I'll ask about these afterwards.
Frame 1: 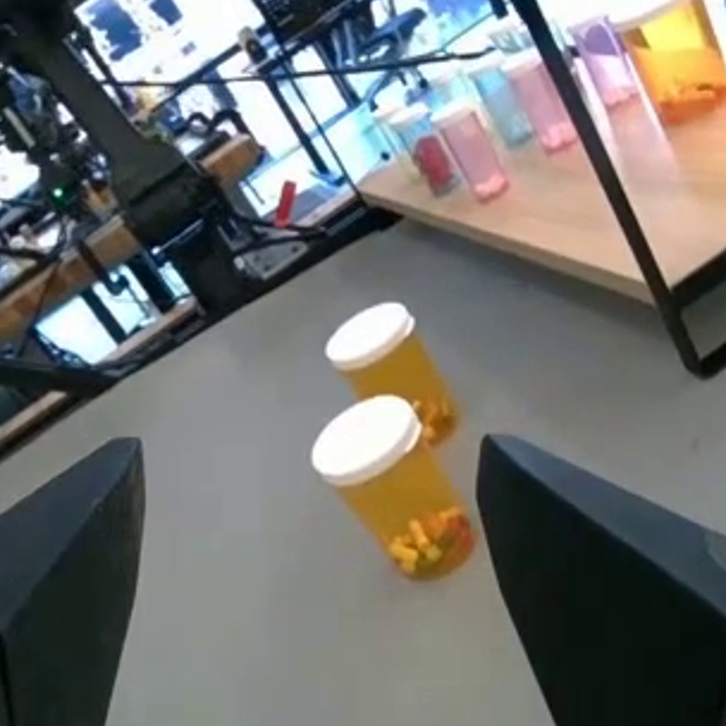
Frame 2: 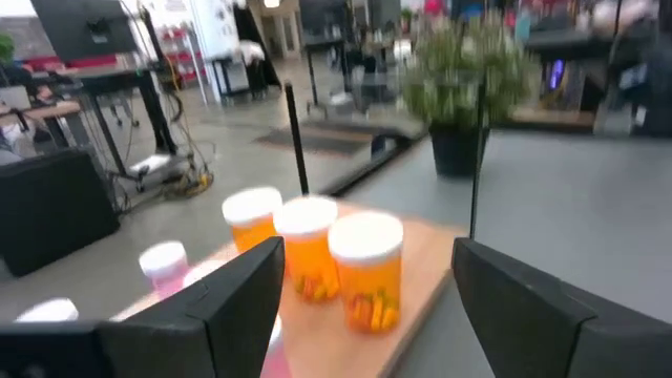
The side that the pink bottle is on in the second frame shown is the left.
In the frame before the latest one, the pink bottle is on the right.
